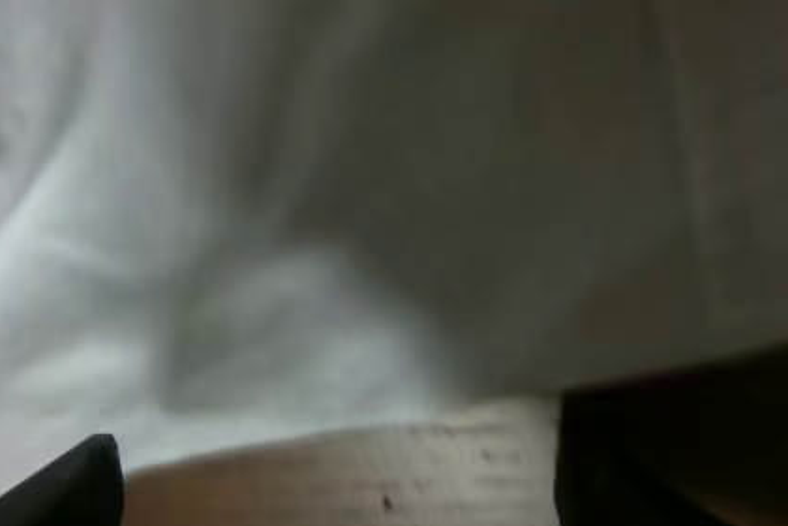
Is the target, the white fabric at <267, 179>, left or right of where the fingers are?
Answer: left
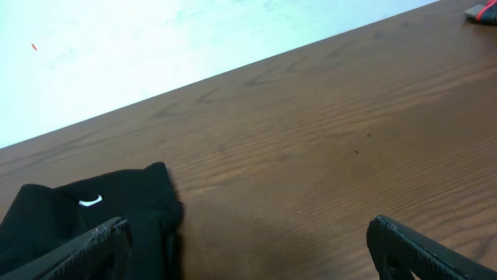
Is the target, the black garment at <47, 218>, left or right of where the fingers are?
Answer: left
